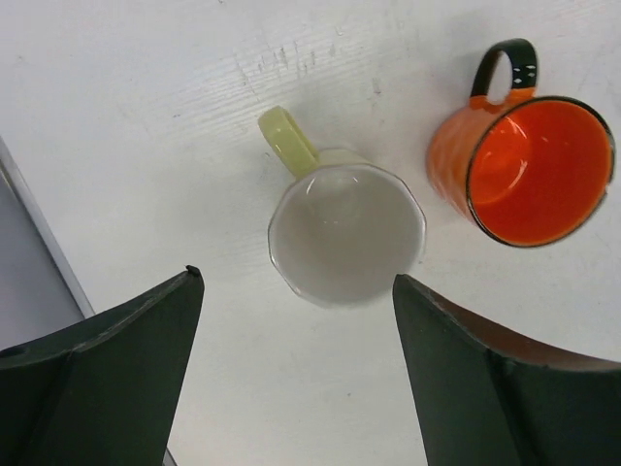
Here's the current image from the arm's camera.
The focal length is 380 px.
> Of point (38, 306) and point (448, 319), which is a longer way from the camera?
[a] point (38, 306)
[b] point (448, 319)
[a]
> i need the depth for the orange mug at (523, 166)
[a] 9 cm
[b] 29 cm
[c] 17 cm
[b]
> Estimate depth: point (170, 112).
[a] 9 cm
[b] 16 cm
[c] 29 cm
[c]
> Point (451, 409) and point (516, 49): which is further from the camera?
[a] point (451, 409)
[b] point (516, 49)
[b]
> Tell me the distance from the viewpoint to point (224, 86).
[a] 28 cm
[b] 79 cm
[c] 56 cm
[d] 40 cm
[a]
